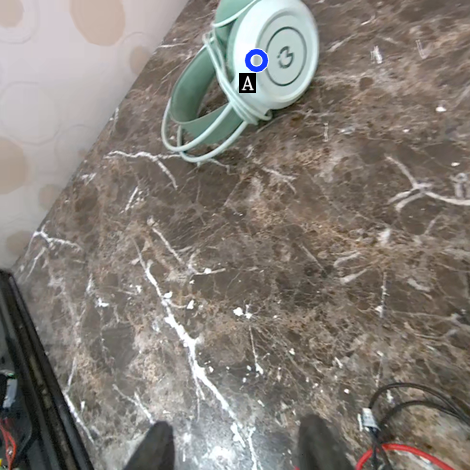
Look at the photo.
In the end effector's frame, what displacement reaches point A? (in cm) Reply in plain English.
Point A is 2.3 cm to the right, 10.0 cm up and 31.2 cm forward.
